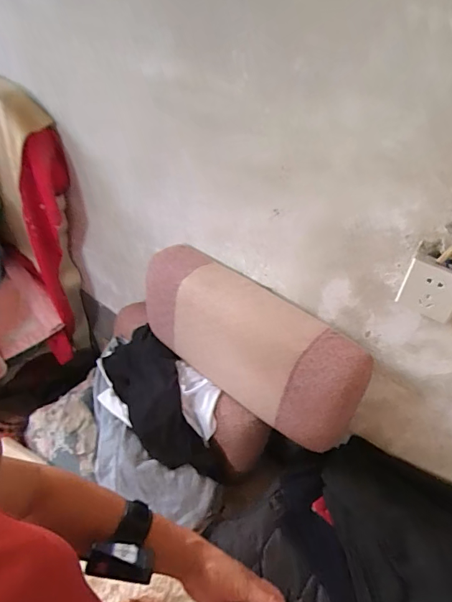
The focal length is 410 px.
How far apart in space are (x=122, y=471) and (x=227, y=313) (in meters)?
0.428

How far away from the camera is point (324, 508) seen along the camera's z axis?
0.848m

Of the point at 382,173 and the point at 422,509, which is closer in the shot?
the point at 382,173

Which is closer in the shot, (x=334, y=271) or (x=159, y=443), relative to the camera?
(x=334, y=271)

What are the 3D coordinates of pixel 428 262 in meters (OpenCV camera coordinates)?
(0.319, -0.060, 0.641)

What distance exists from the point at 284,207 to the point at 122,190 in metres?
0.583

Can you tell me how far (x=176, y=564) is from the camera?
48.4 cm

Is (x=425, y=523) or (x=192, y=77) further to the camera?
(x=192, y=77)

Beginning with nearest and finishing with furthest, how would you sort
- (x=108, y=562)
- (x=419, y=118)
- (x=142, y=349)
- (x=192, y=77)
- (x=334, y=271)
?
(x=108, y=562) < (x=419, y=118) < (x=334, y=271) < (x=192, y=77) < (x=142, y=349)

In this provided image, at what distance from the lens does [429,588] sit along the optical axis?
684 millimetres

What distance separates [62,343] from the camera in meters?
1.622

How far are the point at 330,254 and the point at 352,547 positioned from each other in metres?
0.563

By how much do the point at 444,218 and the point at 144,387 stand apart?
75.1 cm

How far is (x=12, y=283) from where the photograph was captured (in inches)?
56.89

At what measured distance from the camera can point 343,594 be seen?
745 millimetres

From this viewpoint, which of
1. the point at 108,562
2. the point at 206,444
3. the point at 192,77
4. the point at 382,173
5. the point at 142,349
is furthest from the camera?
the point at 142,349

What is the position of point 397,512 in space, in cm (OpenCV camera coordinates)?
(33.9, 41.9, 80.2)

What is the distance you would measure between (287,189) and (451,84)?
31.2 centimetres

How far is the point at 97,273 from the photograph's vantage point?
55.38 inches

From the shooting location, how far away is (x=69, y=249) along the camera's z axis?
4.662ft

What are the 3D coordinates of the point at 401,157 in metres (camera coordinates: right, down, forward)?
(0.266, -0.217, 0.617)

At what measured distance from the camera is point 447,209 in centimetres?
59.6

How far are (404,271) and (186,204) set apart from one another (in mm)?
559
